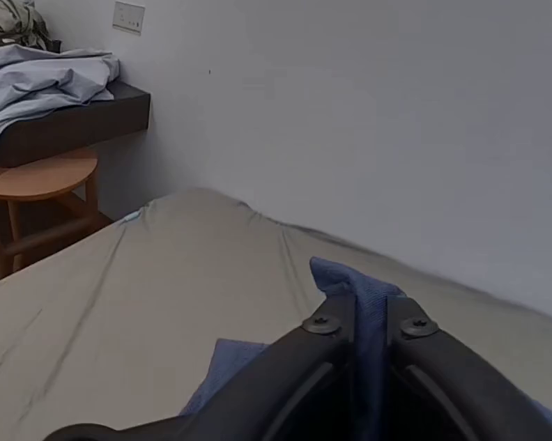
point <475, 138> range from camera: 89.4 cm
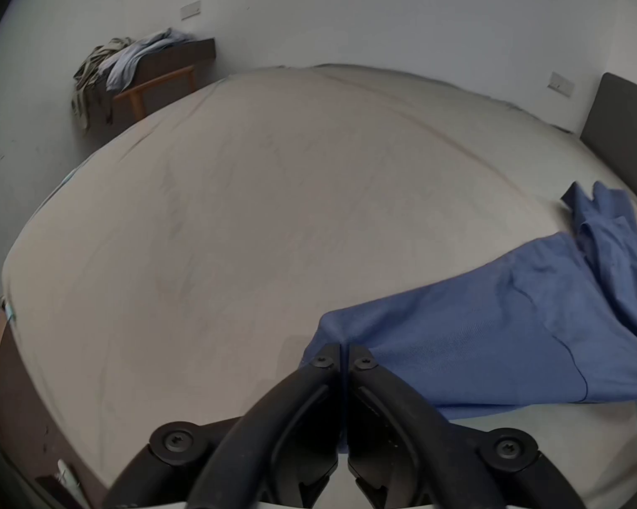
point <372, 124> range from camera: 40.8 cm
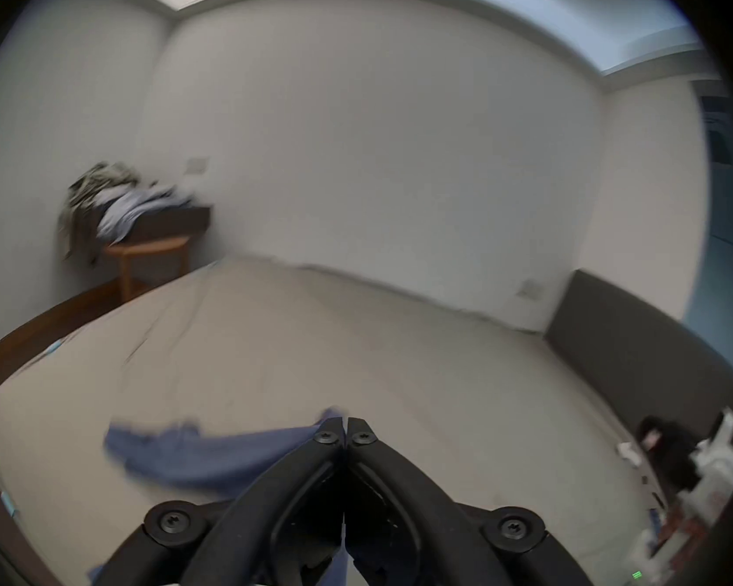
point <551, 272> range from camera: 127.5 cm
